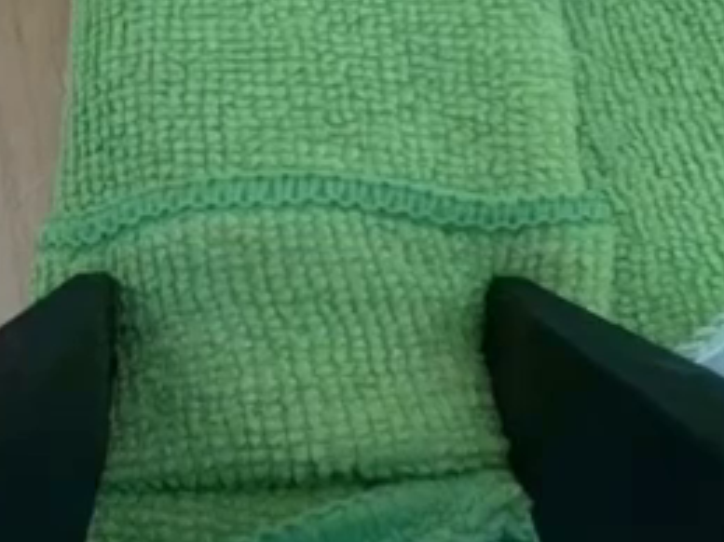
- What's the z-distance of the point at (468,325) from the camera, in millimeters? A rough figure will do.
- Around 116 millimetres.
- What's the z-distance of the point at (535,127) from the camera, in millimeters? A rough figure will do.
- Around 123 millimetres.
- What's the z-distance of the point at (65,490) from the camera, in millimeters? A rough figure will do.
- Around 86 millimetres.
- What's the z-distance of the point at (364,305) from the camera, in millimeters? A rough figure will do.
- Around 111 millimetres.
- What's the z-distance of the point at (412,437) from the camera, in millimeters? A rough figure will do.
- Around 108 millimetres.
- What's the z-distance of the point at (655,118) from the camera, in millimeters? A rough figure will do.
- Around 135 millimetres.
